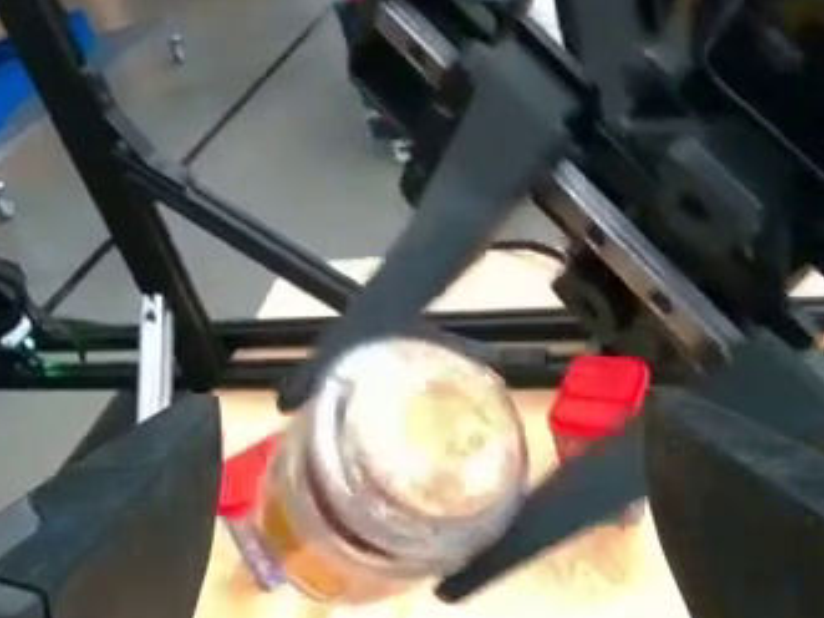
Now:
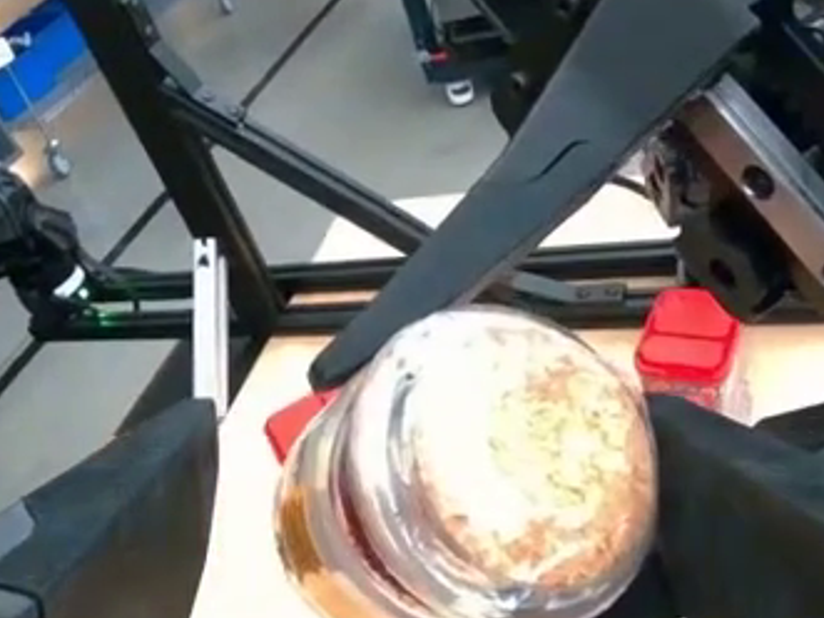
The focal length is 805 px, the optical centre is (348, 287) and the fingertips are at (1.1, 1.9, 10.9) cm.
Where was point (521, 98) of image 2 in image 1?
[417, 184]
